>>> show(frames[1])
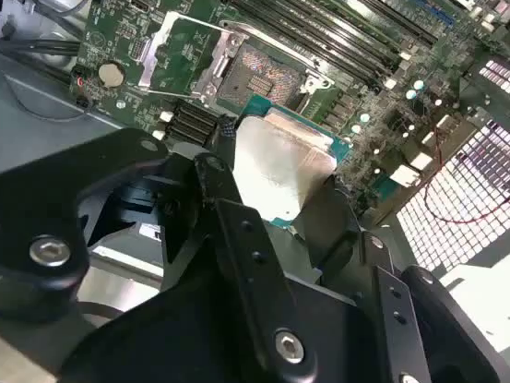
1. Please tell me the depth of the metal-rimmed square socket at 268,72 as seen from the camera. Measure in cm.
29.8cm
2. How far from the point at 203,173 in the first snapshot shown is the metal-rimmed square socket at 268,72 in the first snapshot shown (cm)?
21.6cm
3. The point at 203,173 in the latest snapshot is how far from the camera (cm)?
10.4cm
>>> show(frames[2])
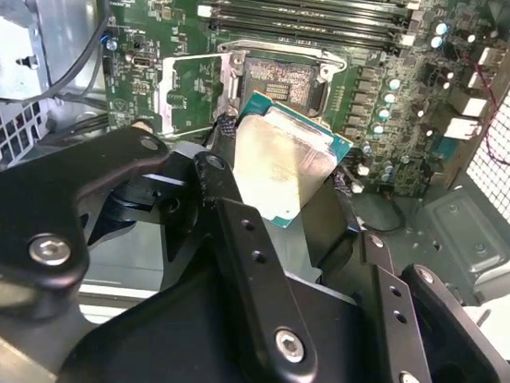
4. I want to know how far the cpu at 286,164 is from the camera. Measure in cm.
14.2cm
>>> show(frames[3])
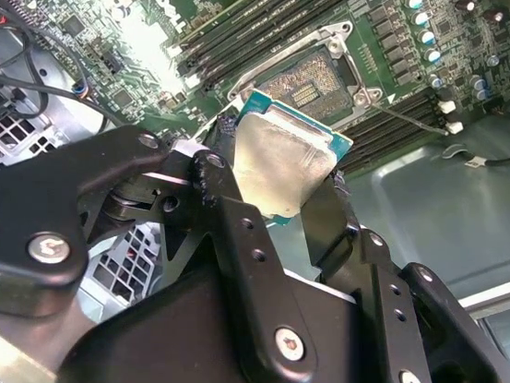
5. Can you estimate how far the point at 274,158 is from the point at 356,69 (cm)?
15.2cm
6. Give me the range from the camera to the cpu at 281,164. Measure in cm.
14.6cm
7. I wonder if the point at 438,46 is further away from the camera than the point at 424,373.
yes
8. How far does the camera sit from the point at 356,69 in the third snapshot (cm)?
26.0cm
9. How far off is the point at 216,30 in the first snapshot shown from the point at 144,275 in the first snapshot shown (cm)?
19.0cm
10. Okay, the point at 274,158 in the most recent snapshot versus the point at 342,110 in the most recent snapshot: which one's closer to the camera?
the point at 274,158 in the most recent snapshot
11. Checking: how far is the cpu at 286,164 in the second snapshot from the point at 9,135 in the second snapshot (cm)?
25.0cm
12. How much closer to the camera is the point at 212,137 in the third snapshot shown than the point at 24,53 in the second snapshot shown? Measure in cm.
6.7cm
